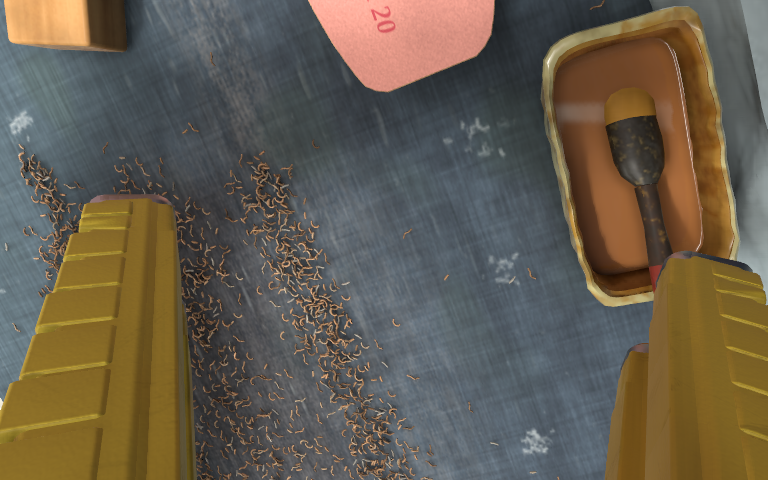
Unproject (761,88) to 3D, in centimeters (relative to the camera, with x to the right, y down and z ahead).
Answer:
(19.1, -7.7, 27.1)

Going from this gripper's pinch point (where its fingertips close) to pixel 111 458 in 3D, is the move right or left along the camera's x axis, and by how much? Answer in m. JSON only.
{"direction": "left", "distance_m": 0.042}

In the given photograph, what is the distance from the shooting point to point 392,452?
1.290ft

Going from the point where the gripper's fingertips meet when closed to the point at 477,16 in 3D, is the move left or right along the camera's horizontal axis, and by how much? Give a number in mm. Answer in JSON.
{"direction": "right", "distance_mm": 34}

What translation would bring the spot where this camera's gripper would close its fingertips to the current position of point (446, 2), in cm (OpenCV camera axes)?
(2.0, -11.9, 9.1)

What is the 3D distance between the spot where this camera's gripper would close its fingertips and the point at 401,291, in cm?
21.9

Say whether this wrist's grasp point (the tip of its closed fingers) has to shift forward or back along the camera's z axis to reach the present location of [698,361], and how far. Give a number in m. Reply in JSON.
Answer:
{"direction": "back", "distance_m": 0.050}

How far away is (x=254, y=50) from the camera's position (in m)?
0.34

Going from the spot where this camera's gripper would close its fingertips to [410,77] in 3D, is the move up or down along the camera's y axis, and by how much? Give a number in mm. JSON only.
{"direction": "up", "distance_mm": 89}

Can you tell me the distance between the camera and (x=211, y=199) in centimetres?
36.6

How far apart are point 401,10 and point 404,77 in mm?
29

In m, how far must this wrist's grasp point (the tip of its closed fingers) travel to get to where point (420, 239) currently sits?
0.21

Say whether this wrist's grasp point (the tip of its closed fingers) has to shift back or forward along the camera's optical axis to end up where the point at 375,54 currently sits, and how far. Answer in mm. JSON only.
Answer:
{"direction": "forward", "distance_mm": 101}

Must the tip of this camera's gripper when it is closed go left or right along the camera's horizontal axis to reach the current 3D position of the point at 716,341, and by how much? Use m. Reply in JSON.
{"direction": "right", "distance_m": 0.055}

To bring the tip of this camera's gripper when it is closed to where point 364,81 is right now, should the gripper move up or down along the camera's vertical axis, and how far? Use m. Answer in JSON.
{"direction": "up", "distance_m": 0.088}

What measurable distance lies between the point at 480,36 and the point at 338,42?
0.07 metres

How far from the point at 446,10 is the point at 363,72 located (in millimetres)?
46

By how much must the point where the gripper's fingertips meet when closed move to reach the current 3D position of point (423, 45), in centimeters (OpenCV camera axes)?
(1.1, -10.2, 9.7)

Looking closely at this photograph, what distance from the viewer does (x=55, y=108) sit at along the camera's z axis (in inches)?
14.40

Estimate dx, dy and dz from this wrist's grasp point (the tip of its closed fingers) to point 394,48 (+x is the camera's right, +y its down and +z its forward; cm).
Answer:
(-0.3, -10.2, 9.9)
